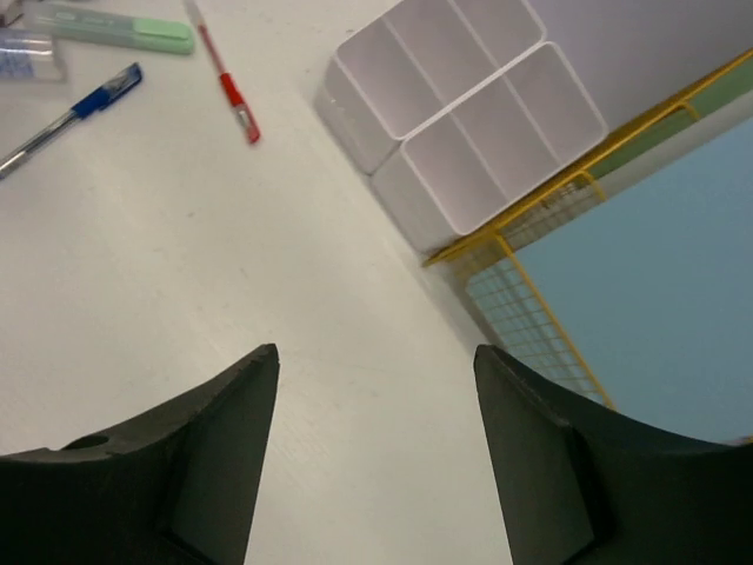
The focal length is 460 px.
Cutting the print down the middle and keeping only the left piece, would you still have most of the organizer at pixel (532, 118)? no
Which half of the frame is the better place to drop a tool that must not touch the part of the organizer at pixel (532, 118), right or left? left
